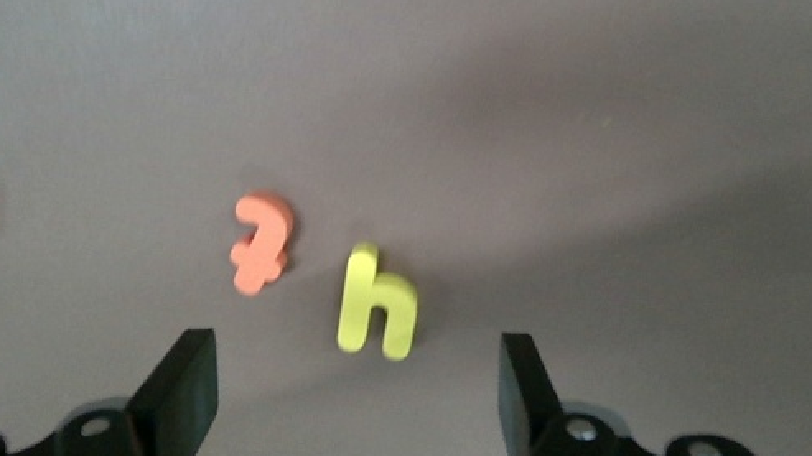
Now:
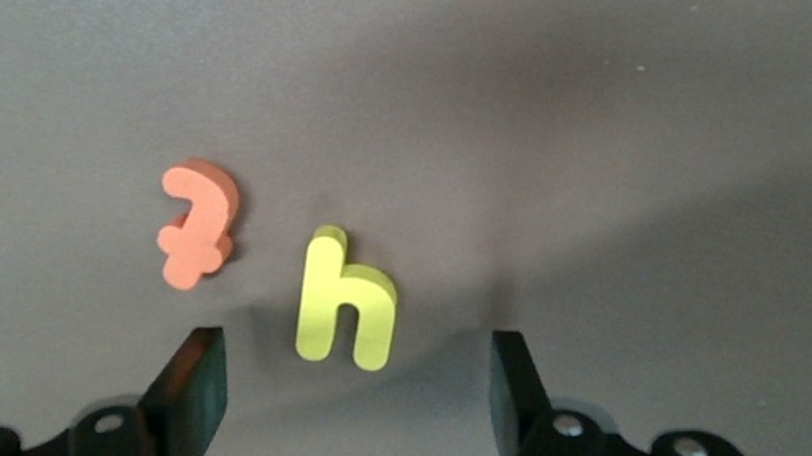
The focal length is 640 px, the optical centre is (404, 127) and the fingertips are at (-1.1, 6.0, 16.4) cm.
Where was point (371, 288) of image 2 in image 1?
[397, 293]
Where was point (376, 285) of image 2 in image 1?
[401, 290]
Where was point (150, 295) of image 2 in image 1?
[223, 299]
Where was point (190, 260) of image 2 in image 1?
[255, 271]
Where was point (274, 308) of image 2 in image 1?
[320, 309]
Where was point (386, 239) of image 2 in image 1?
[412, 251]
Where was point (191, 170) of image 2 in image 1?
[257, 199]
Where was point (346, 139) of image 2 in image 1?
[378, 170]
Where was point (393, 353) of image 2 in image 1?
[416, 345]
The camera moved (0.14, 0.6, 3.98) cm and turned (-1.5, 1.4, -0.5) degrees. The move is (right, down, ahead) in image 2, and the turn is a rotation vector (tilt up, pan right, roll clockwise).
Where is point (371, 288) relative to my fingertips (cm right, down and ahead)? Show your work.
Match in image 1: (397, 293)
Lens distortion: small
Without the rotation = (397, 293) rotated by (1.5, -1.4, 0.5) degrees = (380, 275)
Parallax in y = 275 − 288 = -13 px
Pixels from centre = 275 − 127 = 148 px
Depth = (focal length × move down − pixels from centre × move ahead) ÷ parallax = (640 × 0.6 − 148 × 3.98) ÷ (-13) = (384 − 589.04) ÷ (-13) = -205.04 ÷ (-13) = 15.8 cm
Right of the camera = (x − centre x) × depth ÷ focal length = (371 − 404) × 15.8 ÷ 640 = -0.8 cm
Down from the camera = (y − centre y) × depth ÷ focal length = (288 − 127) × 15.8 ÷ 640 = 4.0 cm
From the fingertips = (right, down, depth) − fingertips = (-0.8, 4.0, 15.8) − (-1.1, 6.0, 16.4) = (0.3, -2.0, -0.6) cm
Would closing now pinch that exact spot? no
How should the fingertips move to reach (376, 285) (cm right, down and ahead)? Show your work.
Match in image 1: (401, 290)
Lens distortion: small, but the point shifts too little to triangulate reliably
Estimated depth ≈ 15.1 cm
Right of the camera = (x − centre x) × depth ÷ focal length = (376 − 404) × 15.1 ÷ 640 = -0.7 cm
Down from the camera = (y − centre y) × depth ÷ focal length = (285 − 127) × 15.1 ÷ 640 = 3.7 cm
From the fingertips = (right, down, depth) − fingertips = (-0.7, 3.7, 15.1) − (-1.1, 6.0, 16.4) = (0.4, -2.3, -1.3) cm
Would closing now pinch that exact spot? no
